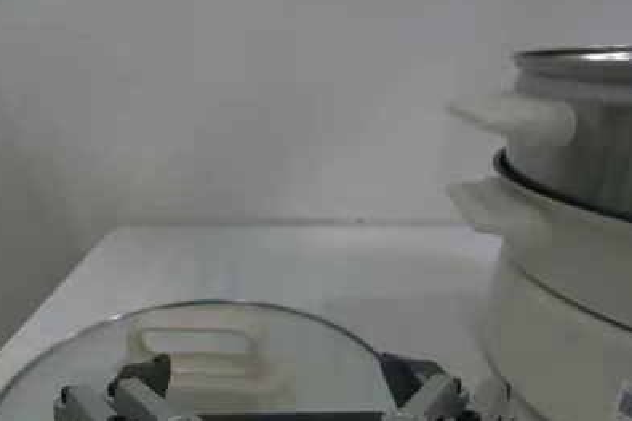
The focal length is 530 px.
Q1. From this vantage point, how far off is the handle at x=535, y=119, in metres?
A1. about 0.276 metres

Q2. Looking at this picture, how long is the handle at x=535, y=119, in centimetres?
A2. about 7.6 centimetres

